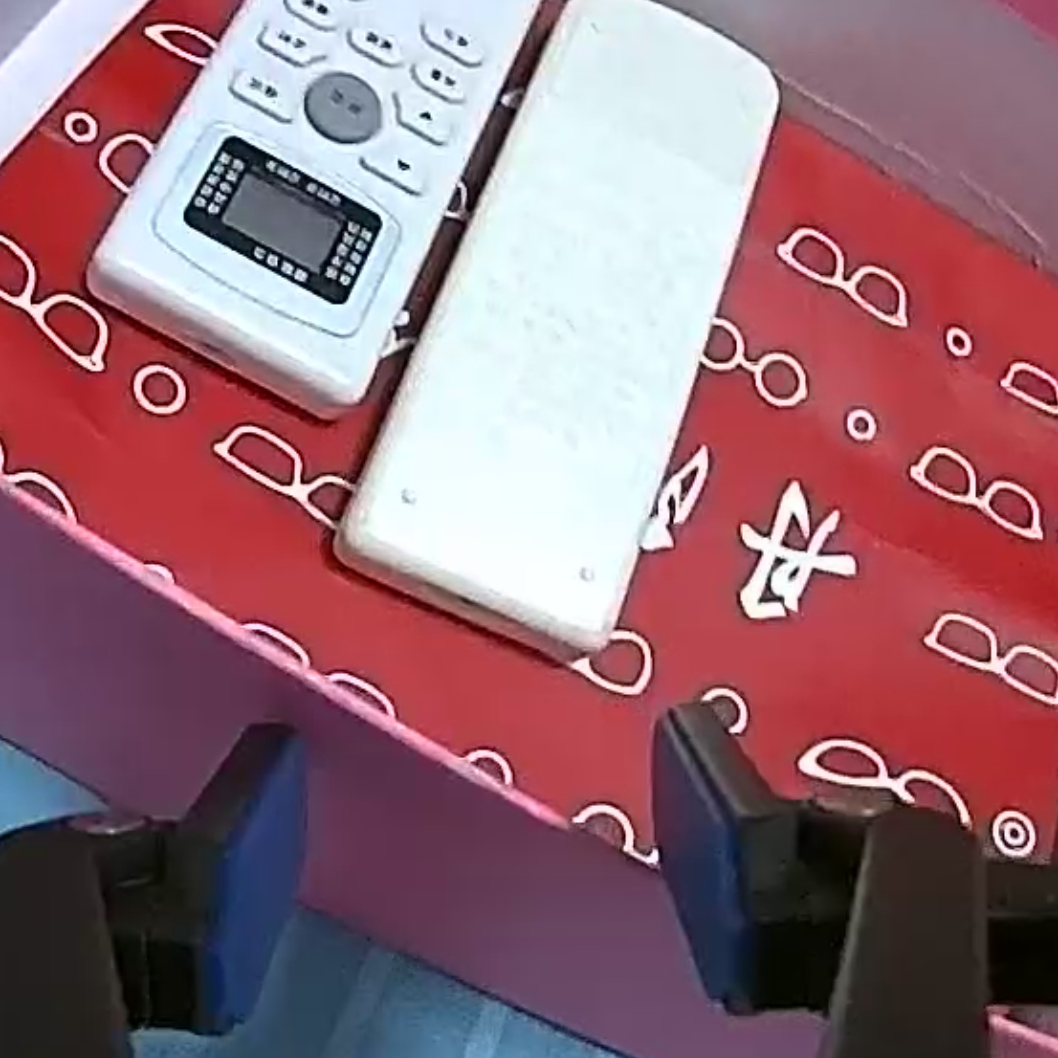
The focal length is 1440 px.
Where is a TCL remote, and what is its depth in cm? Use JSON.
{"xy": [324, 157], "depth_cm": 27.3}
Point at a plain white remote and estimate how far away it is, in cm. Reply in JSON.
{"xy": [561, 316], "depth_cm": 27.4}
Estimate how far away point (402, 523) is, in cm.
25.3
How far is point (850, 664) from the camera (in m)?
0.277
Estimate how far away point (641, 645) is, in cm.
26.6
